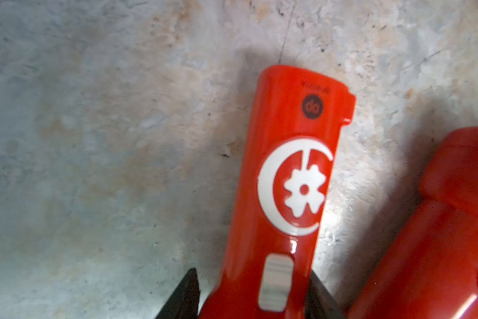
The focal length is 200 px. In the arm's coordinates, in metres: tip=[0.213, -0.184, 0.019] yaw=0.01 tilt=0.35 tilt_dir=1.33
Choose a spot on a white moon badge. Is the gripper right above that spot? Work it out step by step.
White moon badge: pixel (296, 145)
Spot straight below the gripper: (250, 275)
Gap right in the picture ≈ 0.014 m
Gap up in the picture ≈ 0.059 m
Picture right, in the arm's axes = (cos(yaw), sin(yaw)) = (cos(0.01), sin(0.01)) = (1.000, 0.010)
Picture up, in the arm's axes = (-sin(yaw), cos(yaw)) = (-0.010, 1.000)
Move = gap right × picture right + gap up × picture up = 0.014 × (1.000, 0.010) + 0.059 × (-0.010, 1.000) = (0.013, 0.059) m
Goal = tip + move = (0.213, -0.184) + (0.013, 0.059) = (0.226, -0.125) m
Distance to move = √(0.013² + 0.059²) = 0.060 m
Lined up (within 0.02 m)? 0.060 ≥ 0.02, so no
